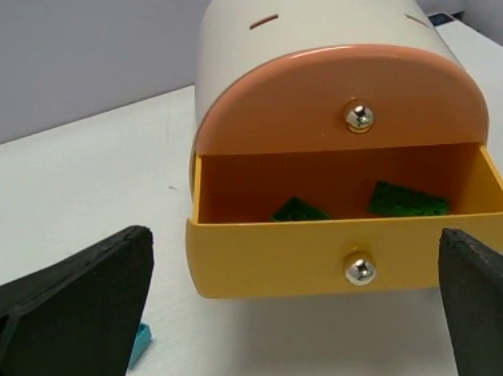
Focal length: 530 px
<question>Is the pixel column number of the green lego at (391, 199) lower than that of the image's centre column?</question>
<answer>no</answer>
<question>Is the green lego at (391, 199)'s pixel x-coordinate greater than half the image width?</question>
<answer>yes</answer>
